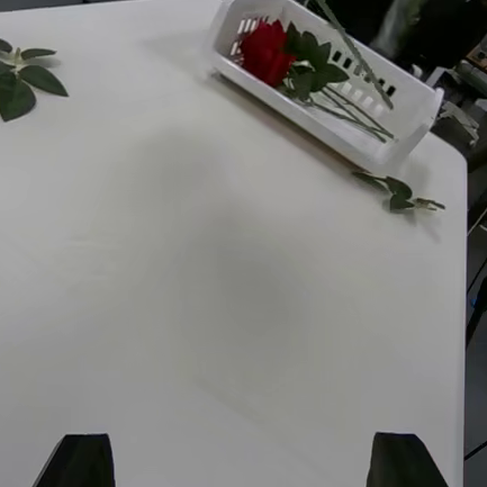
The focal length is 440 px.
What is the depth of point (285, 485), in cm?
30.2
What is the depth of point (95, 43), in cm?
64.1
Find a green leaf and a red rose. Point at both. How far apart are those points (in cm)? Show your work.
Green leaf: pixel (35, 75), depth: about 50.8 cm
Red rose: pixel (263, 53), depth: about 70.2 cm
Offset across the image: about 29.2 cm
Depth offset = 70.2 - 50.8 = 19.4 cm
Distance = sqrt(offset across the image^2 + depth offset^2) = sqrt(29.2^2 + 19.4^2) = 35.1 cm
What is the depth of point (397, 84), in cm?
83.3
